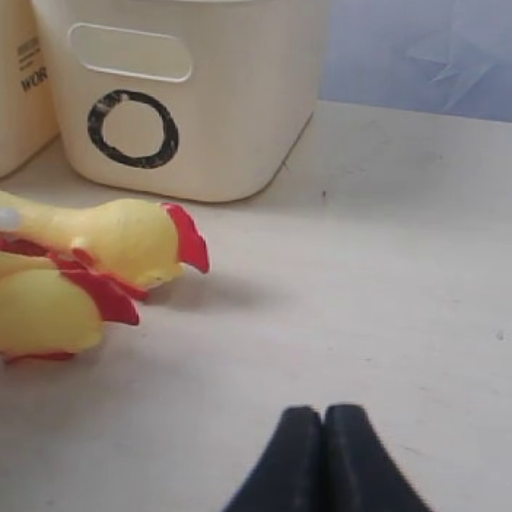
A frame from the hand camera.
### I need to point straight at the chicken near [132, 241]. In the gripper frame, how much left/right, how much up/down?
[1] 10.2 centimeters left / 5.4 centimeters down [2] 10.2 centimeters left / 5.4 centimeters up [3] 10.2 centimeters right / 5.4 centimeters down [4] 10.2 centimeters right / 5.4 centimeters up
1

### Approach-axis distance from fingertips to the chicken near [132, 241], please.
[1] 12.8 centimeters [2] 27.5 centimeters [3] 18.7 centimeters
2

